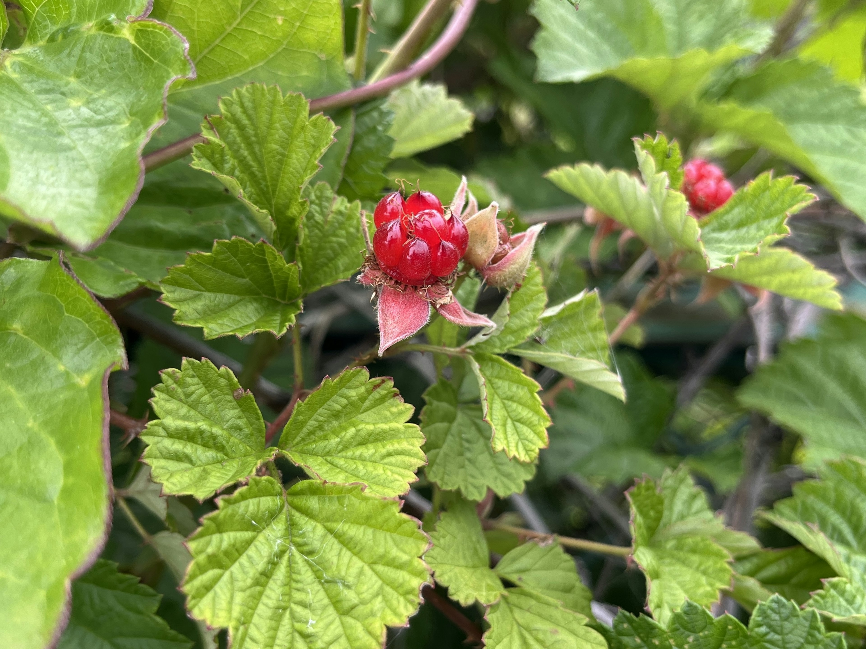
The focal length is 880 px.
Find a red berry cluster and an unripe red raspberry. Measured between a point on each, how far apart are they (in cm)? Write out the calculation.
Red berry cluster: at (417, 238), depth ≈ 12.1 cm
Unripe red raspberry: at (705, 186), depth ≈ 16.3 cm
Difference in the image plane ≈ 5.5 cm
Depth difference = 16.3 - 12.1 = 4.2 cm
Straight-line distance = √(difference in the image plane² + depth difference²) = √(5.5² + 4.2²) = 6.9 cm
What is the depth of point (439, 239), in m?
0.12
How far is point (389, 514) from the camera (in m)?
0.12
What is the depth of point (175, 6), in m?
0.14
